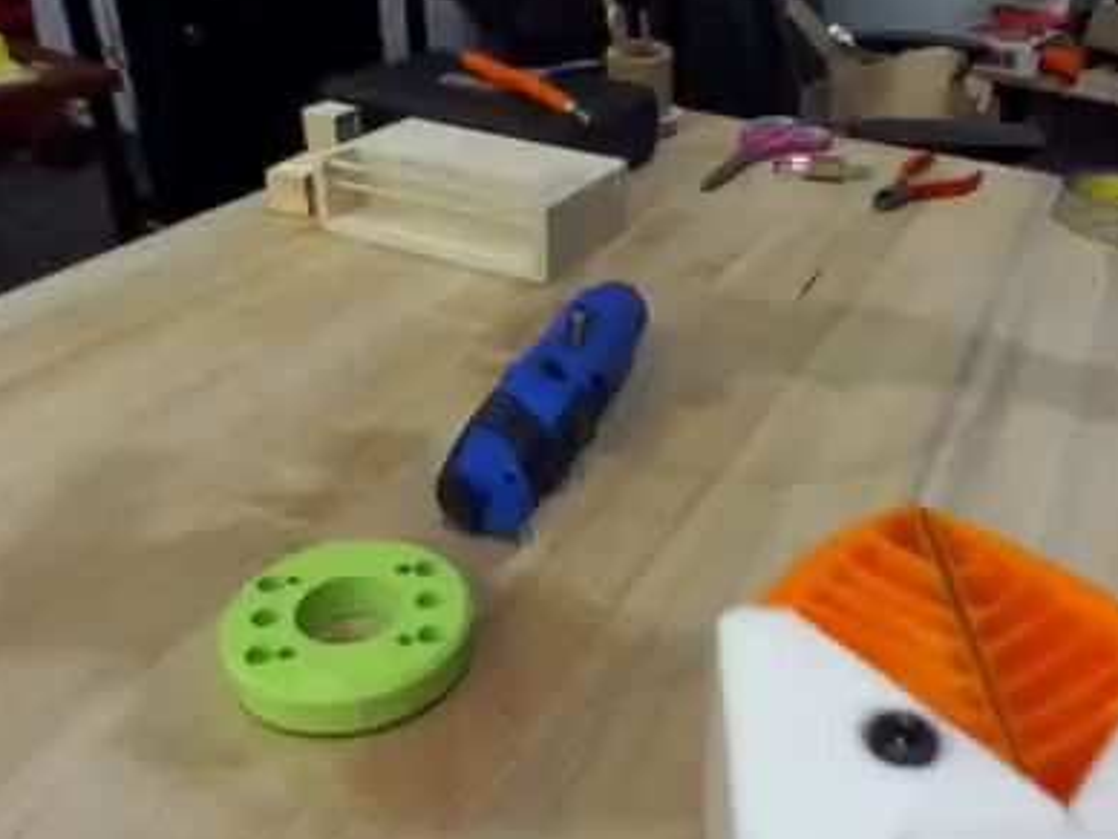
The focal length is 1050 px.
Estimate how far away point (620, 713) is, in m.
0.373
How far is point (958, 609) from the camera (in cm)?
13.9
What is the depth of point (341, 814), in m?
0.333
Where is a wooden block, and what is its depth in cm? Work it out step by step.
Location: (488, 203)
Endpoints: (317, 169), (619, 228)
Size in pixels = √((619 - 317)² + (228 - 169)²) = 308 px
Real size ≈ 21.0 cm
Distance from the camera = focal length × real size / size in pixels = 1050 × 21.0 / 308 = 71.6 cm
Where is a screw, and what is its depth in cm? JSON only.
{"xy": [897, 733], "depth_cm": 11.4}
